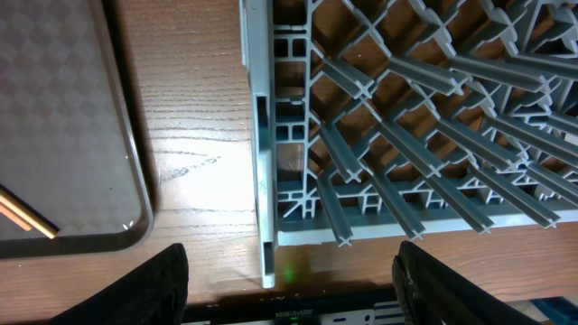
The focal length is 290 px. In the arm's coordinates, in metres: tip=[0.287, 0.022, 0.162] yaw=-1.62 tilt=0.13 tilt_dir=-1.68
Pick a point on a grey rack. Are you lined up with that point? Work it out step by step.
Grey rack: at (515, 189)
Going straight down, the gripper lands at: (269, 167)
Offset right in the image: about 0.216 m
Offset up in the image: about -0.055 m
Image right, in the arm's axes = (cos(yaw), sin(yaw)) = (cos(-1.62), sin(-1.62)) = (-0.049, -0.999)
Image up, in the arm's axes = (-sin(yaw), cos(yaw)) = (0.999, -0.049)
Move = offset right * image right + offset up * image up = 0.216 * (-0.049, -0.999) + (-0.055) * (0.999, -0.049) = (-0.066, -0.213) m
Goal = tip + move = (0.287, 0.022) + (-0.066, -0.213) = (0.221, -0.191) m
Distance to move = sqrt((-0.066)^2 + (-0.213)^2) = 0.223 m
Lined up (within 0.02 m)? 0.223 >= 0.02, so no
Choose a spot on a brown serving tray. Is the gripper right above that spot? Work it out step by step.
Brown serving tray: at (70, 171)
Going straight down, the gripper lands at: (269, 167)
Offset right in the image: about -0.168 m
Offset up in the image: about -0.045 m
Image right, in the arm's axes = (cos(yaw), sin(yaw)) = (cos(-1.62), sin(-1.62)) = (-0.049, -0.999)
Image up, in the arm's axes = (-sin(yaw), cos(yaw)) = (0.999, -0.049)
Move = offset right * image right + offset up * image up = -0.168 * (-0.049, -0.999) + (-0.045) * (0.999, -0.049) = (-0.037, 0.170) m
Goal = tip + move = (0.287, 0.022) + (-0.037, 0.170) = (0.250, 0.192) m
Distance to move = sqrt((-0.037)^2 + 0.170^2) = 0.174 m
Lined up (within 0.02 m)? 0.174 >= 0.02, so no
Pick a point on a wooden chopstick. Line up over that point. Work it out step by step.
Wooden chopstick: at (29, 215)
Going straight down, the gripper lands at: (269, 167)
Offset right in the image: about -0.216 m
Offset up in the image: about -0.089 m
Image right, in the arm's axes = (cos(yaw), sin(yaw)) = (cos(-1.62), sin(-1.62)) = (-0.049, -0.999)
Image up, in the arm's axes = (-sin(yaw), cos(yaw)) = (0.999, -0.049)
Move = offset right * image right + offset up * image up = -0.216 * (-0.049, -0.999) + (-0.089) * (0.999, -0.049) = (-0.078, 0.220) m
Goal = tip + move = (0.287, 0.022) + (-0.078, 0.220) = (0.209, 0.242) m
Distance to move = sqrt((-0.078)^2 + 0.220^2) = 0.233 m
Lined up already (within 0.02 m)? 0.233 >= 0.02, so no
